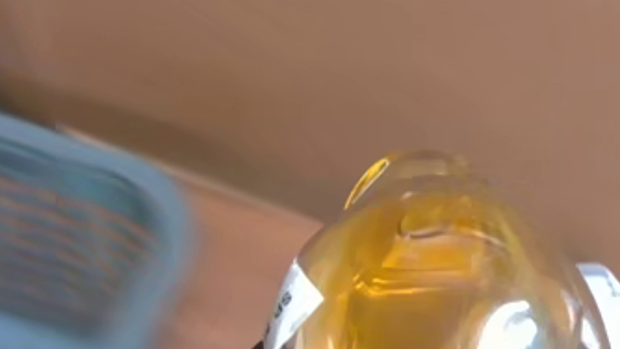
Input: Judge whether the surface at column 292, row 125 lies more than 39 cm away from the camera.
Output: yes
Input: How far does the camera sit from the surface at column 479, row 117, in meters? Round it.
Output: 0.58 m
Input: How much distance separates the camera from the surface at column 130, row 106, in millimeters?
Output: 734 mm
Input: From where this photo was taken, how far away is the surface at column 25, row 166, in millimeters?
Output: 438 mm
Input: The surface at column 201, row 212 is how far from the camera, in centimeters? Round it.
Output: 75 cm
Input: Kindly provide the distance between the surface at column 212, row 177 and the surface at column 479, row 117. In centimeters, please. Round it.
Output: 36 cm
